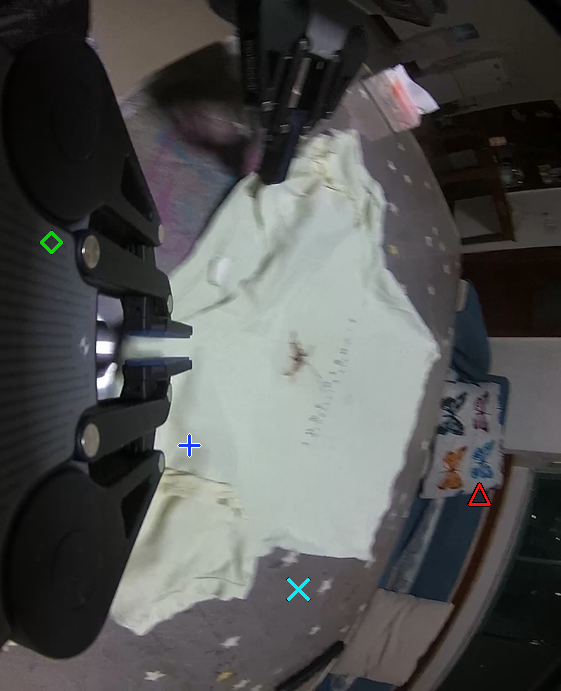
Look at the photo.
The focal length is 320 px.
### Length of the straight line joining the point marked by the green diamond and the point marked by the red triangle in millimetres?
1957 millimeters

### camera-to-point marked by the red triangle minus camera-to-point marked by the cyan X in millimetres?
1017 millimeters

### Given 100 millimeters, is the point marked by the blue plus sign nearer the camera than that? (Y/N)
N

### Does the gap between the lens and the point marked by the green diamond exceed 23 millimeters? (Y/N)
Y

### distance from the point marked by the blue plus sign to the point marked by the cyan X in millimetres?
265 millimeters

